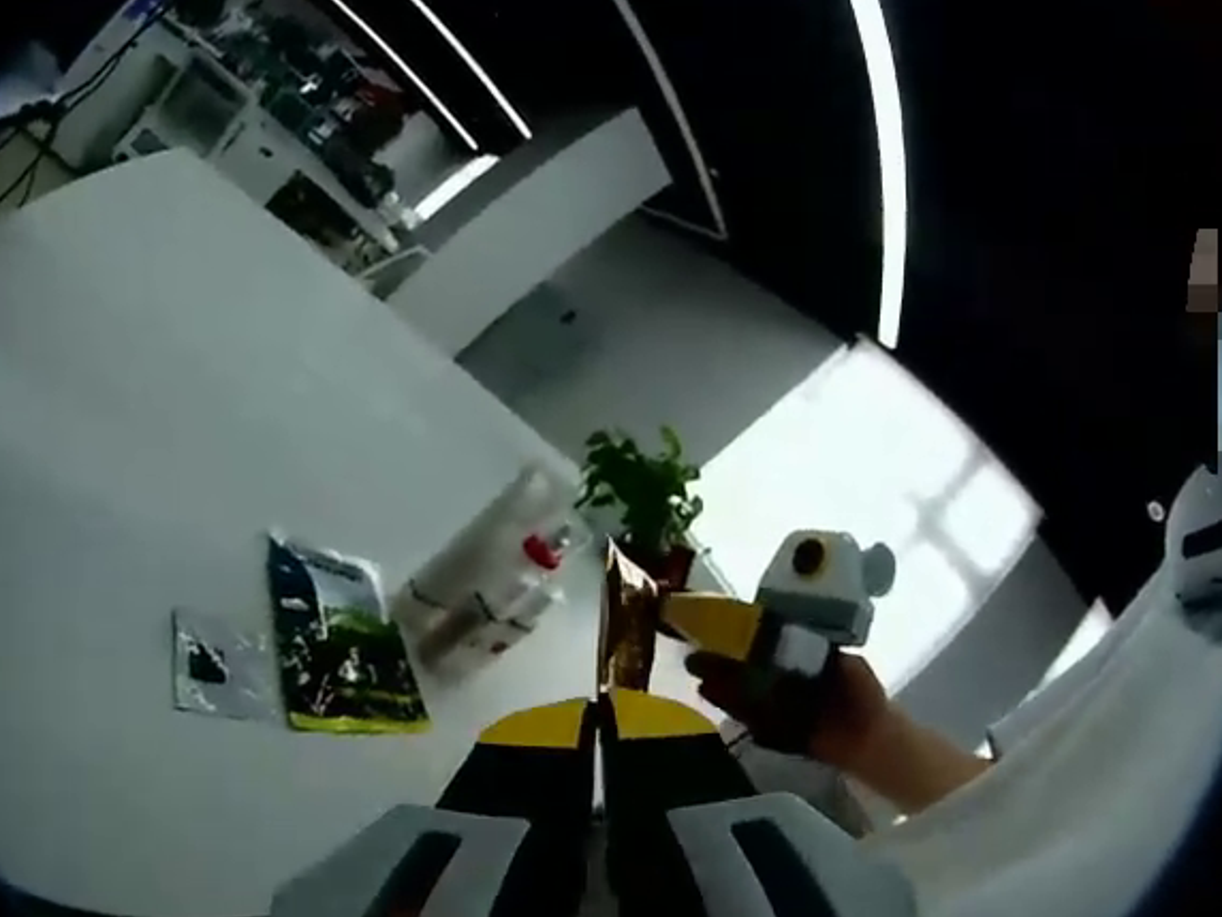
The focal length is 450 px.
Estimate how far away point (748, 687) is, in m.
0.236
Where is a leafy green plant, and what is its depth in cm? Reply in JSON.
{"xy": [631, 479], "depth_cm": 114.3}
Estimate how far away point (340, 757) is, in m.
0.210
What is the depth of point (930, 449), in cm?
205.9
